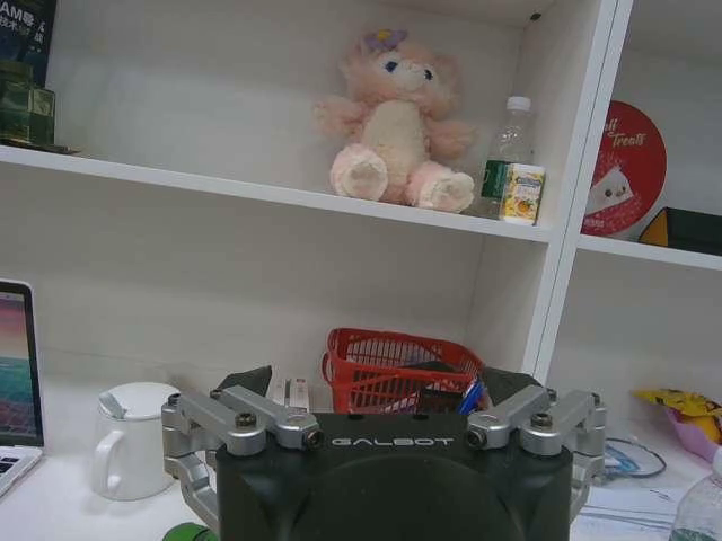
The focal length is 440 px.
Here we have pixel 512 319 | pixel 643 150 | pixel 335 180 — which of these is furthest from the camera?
pixel 643 150

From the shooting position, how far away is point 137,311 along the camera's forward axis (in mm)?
789

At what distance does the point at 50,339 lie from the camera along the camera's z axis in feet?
2.588

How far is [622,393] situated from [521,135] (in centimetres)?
57.5

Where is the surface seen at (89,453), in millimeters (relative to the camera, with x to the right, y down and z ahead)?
(-319, 217, 524)

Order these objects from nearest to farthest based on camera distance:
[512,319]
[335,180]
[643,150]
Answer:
[335,180] → [512,319] → [643,150]

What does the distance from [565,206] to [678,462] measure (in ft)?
1.682

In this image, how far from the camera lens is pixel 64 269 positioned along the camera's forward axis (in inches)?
30.31

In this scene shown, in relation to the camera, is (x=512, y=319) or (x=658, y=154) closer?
(x=512, y=319)

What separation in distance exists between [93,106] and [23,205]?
21.0cm

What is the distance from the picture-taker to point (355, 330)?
31.47 inches

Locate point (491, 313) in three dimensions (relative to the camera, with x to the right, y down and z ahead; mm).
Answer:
(221, 66, 719)

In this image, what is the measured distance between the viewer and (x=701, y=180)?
0.800 m

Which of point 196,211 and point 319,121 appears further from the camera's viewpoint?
point 196,211

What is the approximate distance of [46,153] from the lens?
20.05 inches

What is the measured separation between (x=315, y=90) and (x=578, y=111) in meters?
0.411

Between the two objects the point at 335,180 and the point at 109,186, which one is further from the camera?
the point at 109,186

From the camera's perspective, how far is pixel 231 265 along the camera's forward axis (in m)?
0.784

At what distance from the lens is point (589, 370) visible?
855 mm

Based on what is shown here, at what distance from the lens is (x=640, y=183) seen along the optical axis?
0.717m

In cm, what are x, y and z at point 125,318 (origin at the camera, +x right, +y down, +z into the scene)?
(-41.3, 8.1, 79.0)

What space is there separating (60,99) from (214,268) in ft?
1.219

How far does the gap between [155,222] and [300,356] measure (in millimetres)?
350
